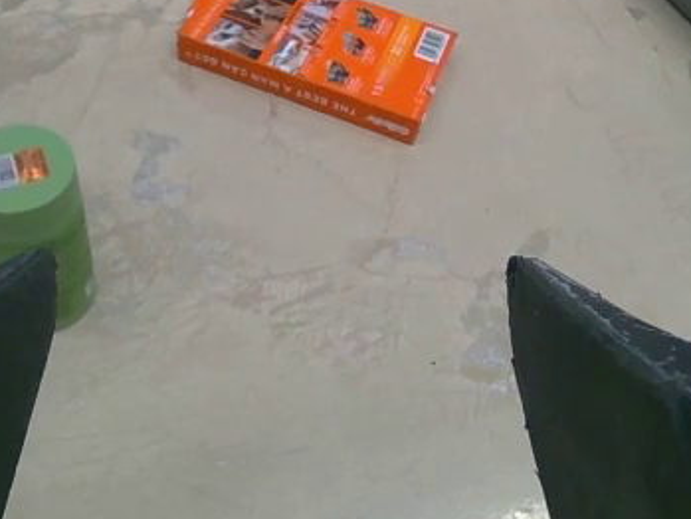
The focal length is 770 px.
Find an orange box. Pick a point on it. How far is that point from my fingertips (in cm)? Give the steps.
Where the fingertips would meet: pixel (278, 278), depth ~ 14.8 cm
Orange box: pixel (363, 64), depth ~ 52.2 cm
Ahead = object depth - fingertip depth = 52.2 - 14.8 = 37.4 cm
Right of the fingertips ~ 3.6 cm
Down from the fingertips ~ -8.3 cm
Total distance = sqrt(ahead**2 + right**2 + down**2) = sqrt(37.4**2 + 3.6**2 + (-8.3)**2) = 38.5 cm
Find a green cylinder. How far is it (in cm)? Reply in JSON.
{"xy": [16, 175], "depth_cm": 33.0}
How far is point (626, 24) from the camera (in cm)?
63.2
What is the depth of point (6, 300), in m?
0.125
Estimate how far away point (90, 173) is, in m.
0.464
